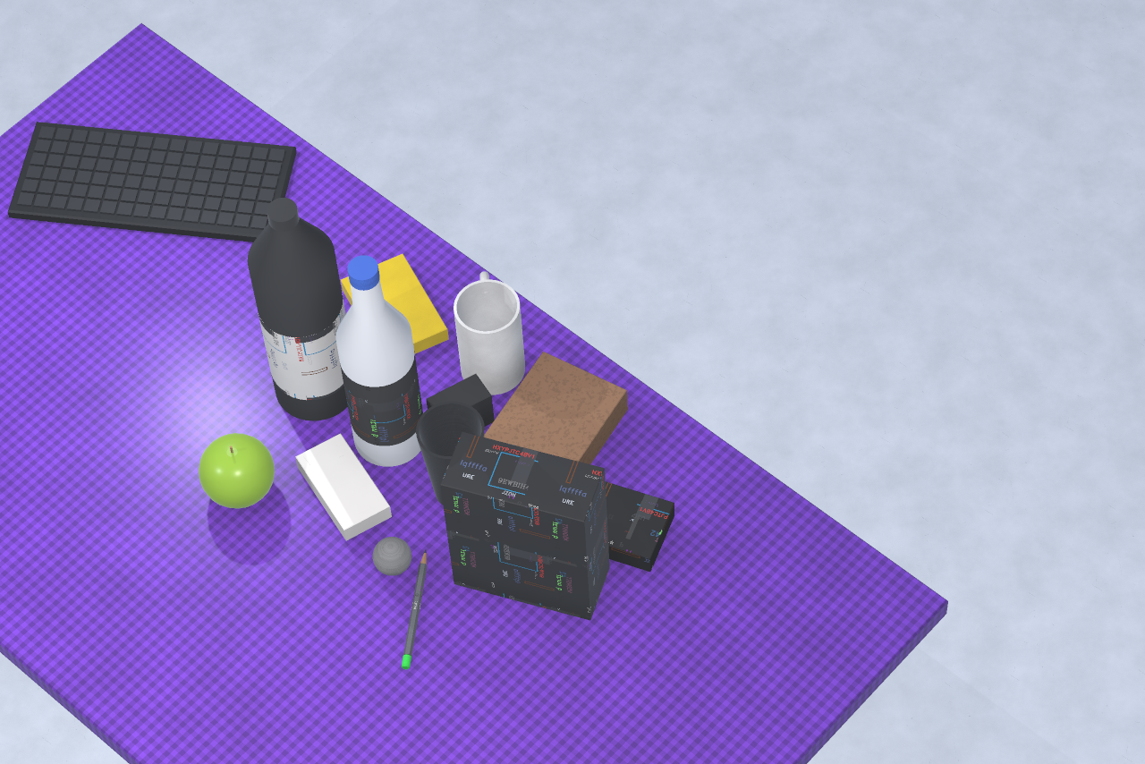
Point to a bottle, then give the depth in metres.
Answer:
[299, 312], 2.930 metres

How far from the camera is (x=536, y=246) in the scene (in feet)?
12.997

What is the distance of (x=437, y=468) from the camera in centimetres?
295.0

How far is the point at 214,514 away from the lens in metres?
3.033

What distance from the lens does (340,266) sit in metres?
3.206

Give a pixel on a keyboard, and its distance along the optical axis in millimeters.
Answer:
[150, 182], 3260 millimeters

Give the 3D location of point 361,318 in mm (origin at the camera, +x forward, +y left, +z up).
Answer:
(2875, 207, 63)

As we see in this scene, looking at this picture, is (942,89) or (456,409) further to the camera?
(942,89)

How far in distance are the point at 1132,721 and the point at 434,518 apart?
1.002m

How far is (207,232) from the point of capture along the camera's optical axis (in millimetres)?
3224

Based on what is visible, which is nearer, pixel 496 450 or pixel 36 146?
pixel 496 450

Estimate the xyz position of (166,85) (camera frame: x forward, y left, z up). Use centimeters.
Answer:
(335.9, 46.6, 34.1)

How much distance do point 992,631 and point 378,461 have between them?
937 mm

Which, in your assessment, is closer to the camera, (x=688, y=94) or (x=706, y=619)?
(x=706, y=619)

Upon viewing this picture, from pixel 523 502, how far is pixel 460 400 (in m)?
0.267

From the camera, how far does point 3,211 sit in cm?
326.5

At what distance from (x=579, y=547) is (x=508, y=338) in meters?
0.296

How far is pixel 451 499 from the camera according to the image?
9.298ft

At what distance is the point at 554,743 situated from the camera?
2.872m
